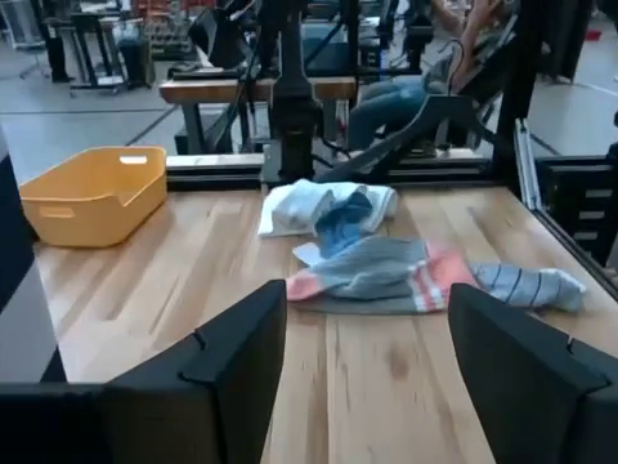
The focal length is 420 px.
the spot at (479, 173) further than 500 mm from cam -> yes
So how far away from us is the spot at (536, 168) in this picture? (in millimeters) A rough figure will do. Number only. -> 748
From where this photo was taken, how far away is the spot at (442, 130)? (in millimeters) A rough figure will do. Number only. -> 759
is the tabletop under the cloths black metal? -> no, it's light striped wood
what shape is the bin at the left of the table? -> It's a roughly rectangular open-topped tub with rounded corners.
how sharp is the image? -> a bit soft, low resolution
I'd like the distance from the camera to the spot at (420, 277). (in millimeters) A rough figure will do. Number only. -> 497
